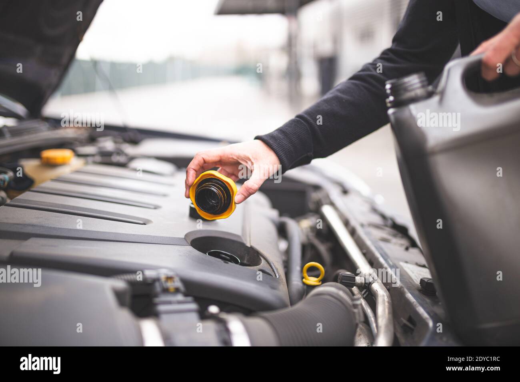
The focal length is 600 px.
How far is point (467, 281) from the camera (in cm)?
62.6
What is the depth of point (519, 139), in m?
0.625
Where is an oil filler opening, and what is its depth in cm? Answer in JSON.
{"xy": [227, 250], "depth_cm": 84.3}
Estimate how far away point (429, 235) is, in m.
0.629
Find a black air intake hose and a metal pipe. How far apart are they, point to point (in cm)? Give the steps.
Black air intake hose: at (307, 321), depth ~ 62.8 cm
Metal pipe: at (367, 271), depth ~ 83.6 cm
Difference across the image ~ 10.2 cm
Depth difference = 83.6 - 62.8 = 20.8 cm
Straight-line distance = sqrt(difference across the image**2 + depth difference**2) = sqrt(10.2**2 + 20.8**2) = 23.2 cm
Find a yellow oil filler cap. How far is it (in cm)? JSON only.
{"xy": [213, 195], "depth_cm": 81.6}
